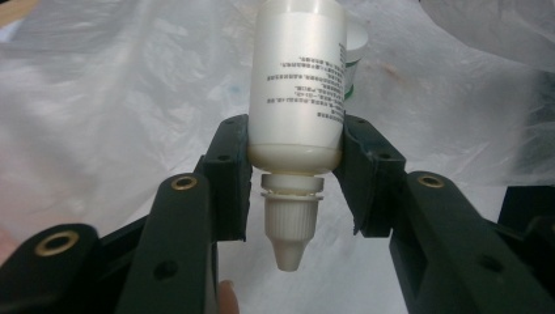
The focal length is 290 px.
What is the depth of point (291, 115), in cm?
7.7
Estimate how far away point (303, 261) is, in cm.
17.5
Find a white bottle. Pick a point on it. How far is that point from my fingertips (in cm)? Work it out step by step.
Where the fingertips would meet: at (290, 144), depth ≈ 10.8 cm
White bottle: at (295, 111), depth ≈ 7.7 cm
Ahead = object depth − fingertip depth = 7.7 − 10.8 = -3.1 cm
Right of the fingertips ≈ 0.0 cm
Down from the fingertips ≈ -0.8 cm
Distance = √(ahead² + right² + down²) = √((-3.1)² + 0.0² + (-0.8)²) = 3.2 cm
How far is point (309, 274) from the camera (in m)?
0.17
